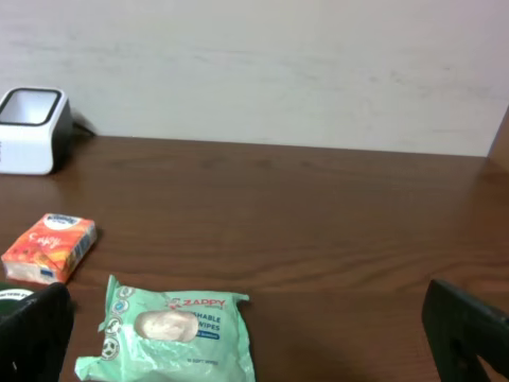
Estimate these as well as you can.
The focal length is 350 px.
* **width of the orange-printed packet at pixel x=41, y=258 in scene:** 6 cm
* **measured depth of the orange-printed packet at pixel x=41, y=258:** 30 cm
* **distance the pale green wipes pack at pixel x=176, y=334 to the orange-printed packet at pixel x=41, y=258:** 15 cm
